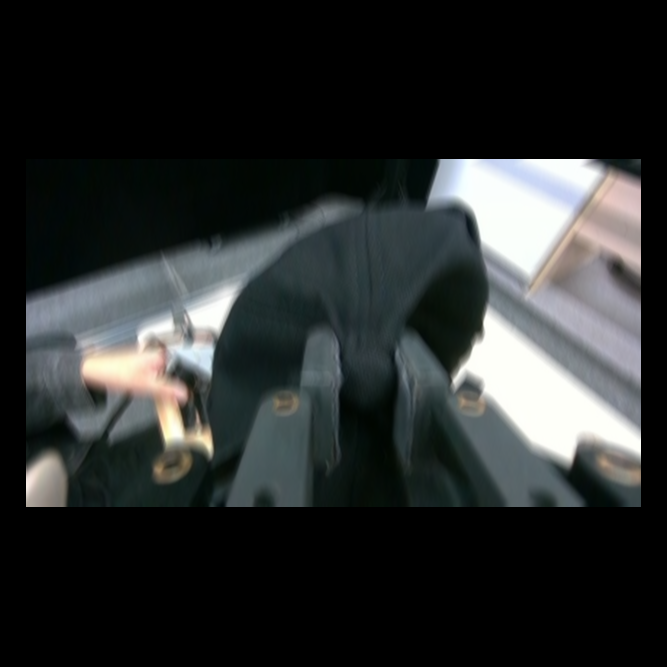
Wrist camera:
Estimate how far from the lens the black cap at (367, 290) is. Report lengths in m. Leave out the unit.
0.109
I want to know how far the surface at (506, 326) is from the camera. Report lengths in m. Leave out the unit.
0.586
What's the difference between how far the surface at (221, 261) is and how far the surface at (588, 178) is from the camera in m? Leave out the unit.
0.508
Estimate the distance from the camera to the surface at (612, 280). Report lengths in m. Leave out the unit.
1.605
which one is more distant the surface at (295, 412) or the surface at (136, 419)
surface at (136, 419)
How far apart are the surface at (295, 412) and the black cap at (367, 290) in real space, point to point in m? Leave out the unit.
0.056
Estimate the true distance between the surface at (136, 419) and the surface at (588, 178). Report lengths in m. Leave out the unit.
1.899
